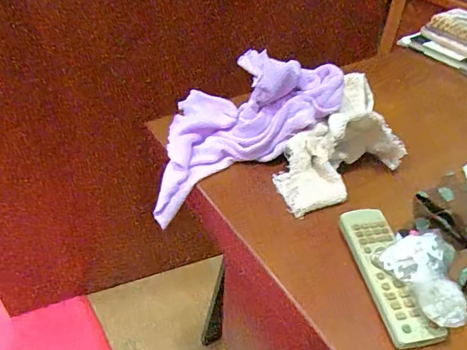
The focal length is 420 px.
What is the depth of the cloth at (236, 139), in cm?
45.9
